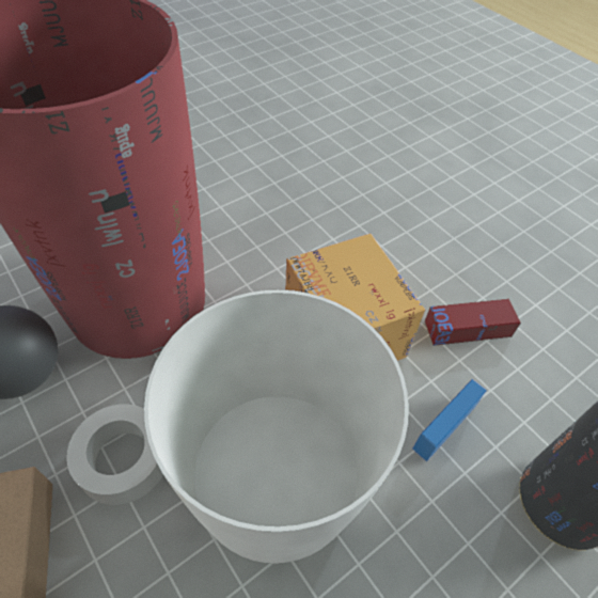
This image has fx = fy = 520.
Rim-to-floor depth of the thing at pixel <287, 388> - 9.7 cm
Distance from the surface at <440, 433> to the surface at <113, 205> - 21.5 cm
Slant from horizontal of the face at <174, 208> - 89°
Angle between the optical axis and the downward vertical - 38°
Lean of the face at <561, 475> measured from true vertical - 0°
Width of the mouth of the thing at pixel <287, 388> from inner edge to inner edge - 11.0 cm
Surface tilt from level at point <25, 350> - 52°
